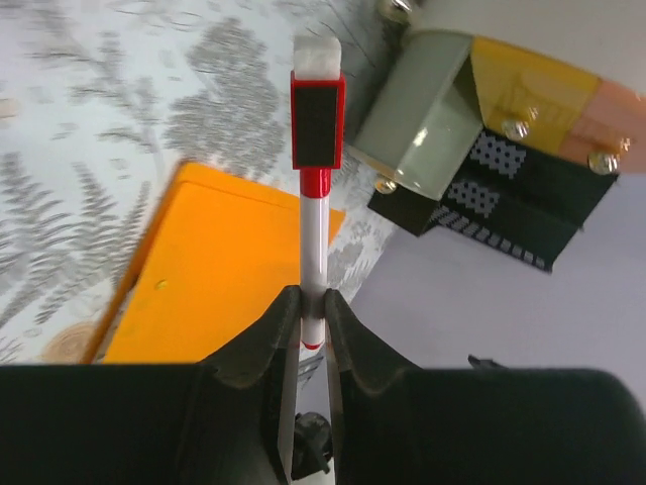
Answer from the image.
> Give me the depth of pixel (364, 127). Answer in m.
That's 0.33 metres.
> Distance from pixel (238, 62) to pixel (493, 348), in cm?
The distance is about 75 centimetres.
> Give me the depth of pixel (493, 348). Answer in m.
0.79 metres from the camera.
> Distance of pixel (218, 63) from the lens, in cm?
22 centimetres or so.
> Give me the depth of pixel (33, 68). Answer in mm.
153 millimetres, roughly.
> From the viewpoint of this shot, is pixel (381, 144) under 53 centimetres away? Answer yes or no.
Yes.
